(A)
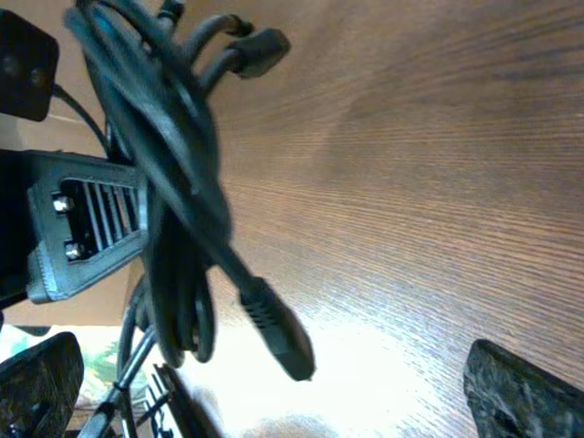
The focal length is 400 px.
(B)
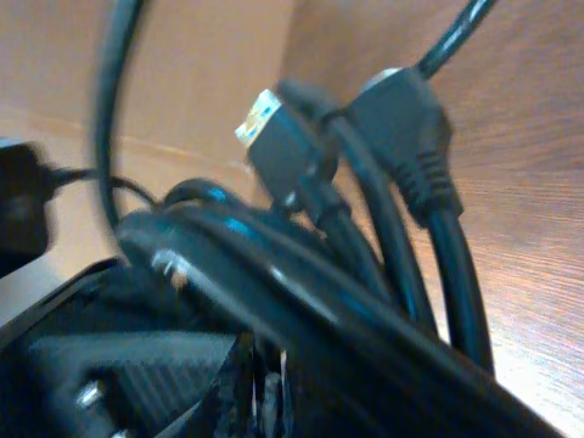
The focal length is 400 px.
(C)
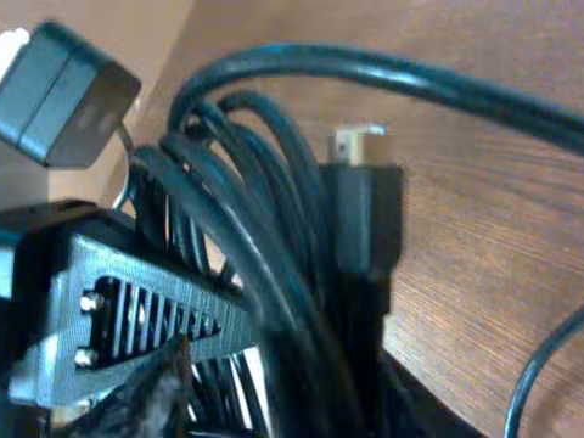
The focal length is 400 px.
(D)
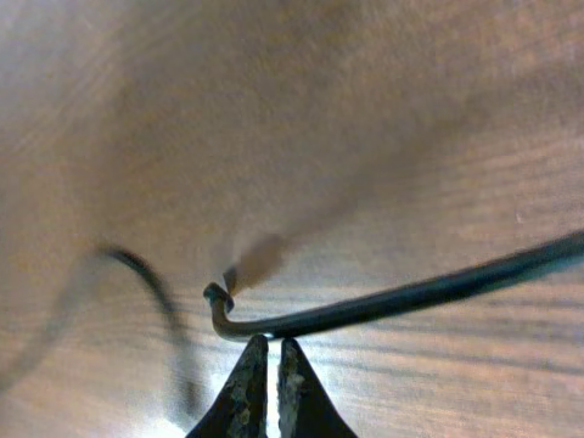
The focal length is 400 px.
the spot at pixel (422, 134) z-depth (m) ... 0.133
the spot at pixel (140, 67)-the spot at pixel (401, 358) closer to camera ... spot at pixel (401, 358)
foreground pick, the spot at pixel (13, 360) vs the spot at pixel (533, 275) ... spot at pixel (533, 275)
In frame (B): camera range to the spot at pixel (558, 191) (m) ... 0.245
